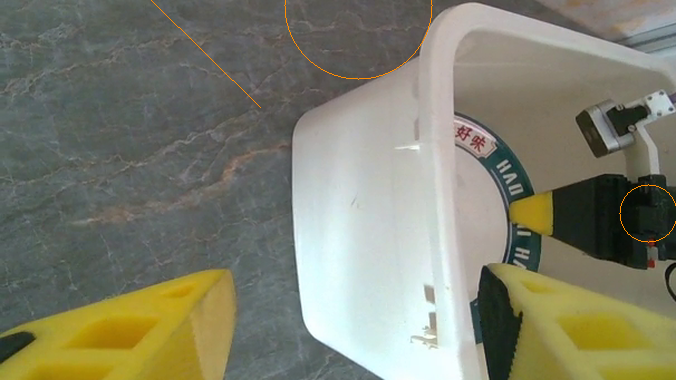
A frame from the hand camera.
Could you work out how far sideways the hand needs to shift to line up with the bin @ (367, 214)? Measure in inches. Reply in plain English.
0.2 inches to the right, more or less.
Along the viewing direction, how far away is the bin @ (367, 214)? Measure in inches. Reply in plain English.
The bin @ (367, 214) sits about 9.8 inches away.
